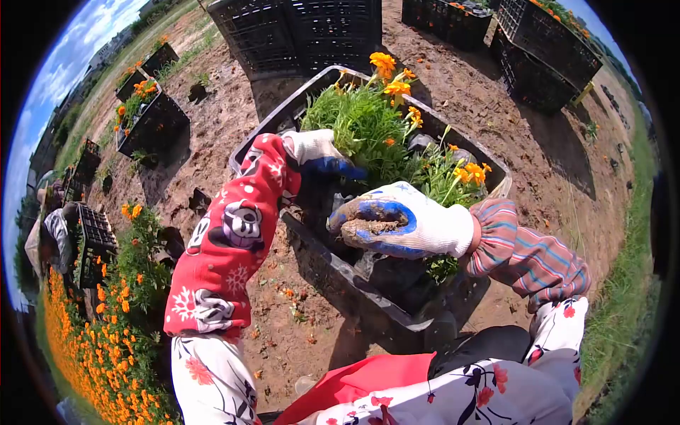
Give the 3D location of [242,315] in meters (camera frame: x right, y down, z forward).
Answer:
(-0.104, 0.099, 0.208)

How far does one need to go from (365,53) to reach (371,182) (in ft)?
2.302

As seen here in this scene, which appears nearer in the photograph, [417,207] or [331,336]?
[417,207]

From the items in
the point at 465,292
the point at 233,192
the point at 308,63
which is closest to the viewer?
the point at 233,192

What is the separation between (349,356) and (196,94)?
4.538 ft

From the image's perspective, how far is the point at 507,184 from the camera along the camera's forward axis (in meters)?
0.304

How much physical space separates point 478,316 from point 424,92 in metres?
0.778

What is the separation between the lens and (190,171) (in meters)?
0.725

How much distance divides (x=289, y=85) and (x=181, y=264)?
2.742 ft

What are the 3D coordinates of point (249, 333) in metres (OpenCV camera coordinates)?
(-0.267, 0.336, 0.575)

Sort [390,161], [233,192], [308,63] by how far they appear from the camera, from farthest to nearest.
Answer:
[308,63] → [390,161] → [233,192]

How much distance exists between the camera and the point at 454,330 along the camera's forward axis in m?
0.466

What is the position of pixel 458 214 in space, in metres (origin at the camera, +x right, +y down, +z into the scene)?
(0.129, -0.011, 0.204)

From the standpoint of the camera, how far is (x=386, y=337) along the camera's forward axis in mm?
523

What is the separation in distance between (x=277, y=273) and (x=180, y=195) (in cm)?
54.5

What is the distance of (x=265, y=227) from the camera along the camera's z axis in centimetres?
24.7

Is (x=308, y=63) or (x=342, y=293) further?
(x=308, y=63)

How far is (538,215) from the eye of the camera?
512mm

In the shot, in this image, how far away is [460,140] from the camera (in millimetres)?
348

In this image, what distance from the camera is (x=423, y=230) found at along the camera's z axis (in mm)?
192

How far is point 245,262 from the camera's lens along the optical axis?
0.758ft

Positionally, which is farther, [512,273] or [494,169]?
[494,169]

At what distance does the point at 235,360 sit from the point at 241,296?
87 mm
